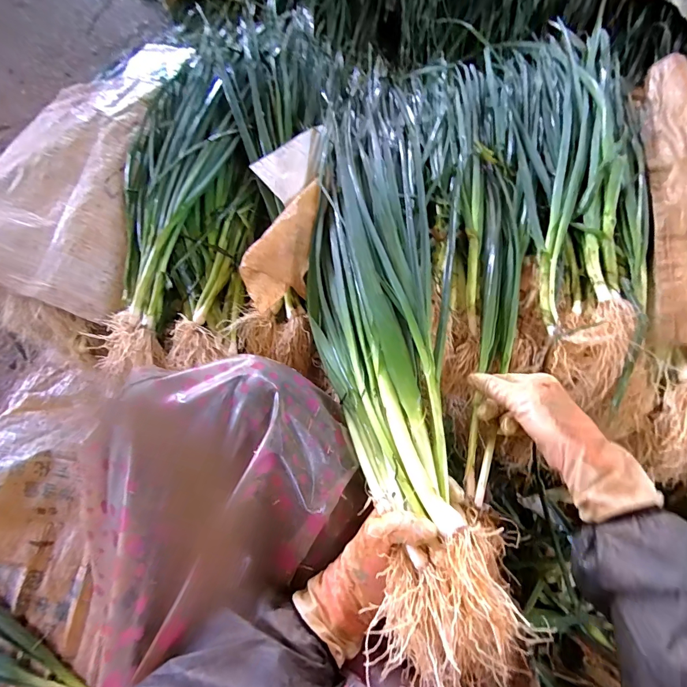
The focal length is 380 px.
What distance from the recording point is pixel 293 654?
11.55 inches

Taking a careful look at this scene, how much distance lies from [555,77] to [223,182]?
2.116 feet

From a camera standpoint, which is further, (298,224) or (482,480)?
(298,224)

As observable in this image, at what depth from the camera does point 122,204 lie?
26.86 inches

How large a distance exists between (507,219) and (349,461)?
0.42 metres

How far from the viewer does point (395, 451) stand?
0.36 meters

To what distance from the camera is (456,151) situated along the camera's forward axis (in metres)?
0.61

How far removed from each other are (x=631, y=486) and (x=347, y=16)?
1392 millimetres

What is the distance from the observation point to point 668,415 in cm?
41.9

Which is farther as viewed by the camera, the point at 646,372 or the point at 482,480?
the point at 646,372

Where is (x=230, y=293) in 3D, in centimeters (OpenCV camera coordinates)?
(-17.6, -7.8, 59.0)

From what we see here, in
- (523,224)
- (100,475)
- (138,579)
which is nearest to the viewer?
(138,579)

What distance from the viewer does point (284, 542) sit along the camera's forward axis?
34.9 cm

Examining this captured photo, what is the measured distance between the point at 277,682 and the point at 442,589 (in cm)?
13.7

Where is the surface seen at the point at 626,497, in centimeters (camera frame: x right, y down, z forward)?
(21.5, 11.7, 28.7)

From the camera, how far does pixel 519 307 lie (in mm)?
510

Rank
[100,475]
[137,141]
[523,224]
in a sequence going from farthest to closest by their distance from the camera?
[137,141], [523,224], [100,475]

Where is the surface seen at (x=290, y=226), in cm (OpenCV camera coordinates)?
(-7.4, -16.3, 52.8)

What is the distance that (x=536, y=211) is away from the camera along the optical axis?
0.57m

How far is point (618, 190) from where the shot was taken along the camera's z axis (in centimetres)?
53.1

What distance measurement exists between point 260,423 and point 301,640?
178 millimetres

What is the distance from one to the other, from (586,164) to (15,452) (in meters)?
1.09

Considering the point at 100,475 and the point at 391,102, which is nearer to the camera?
the point at 100,475
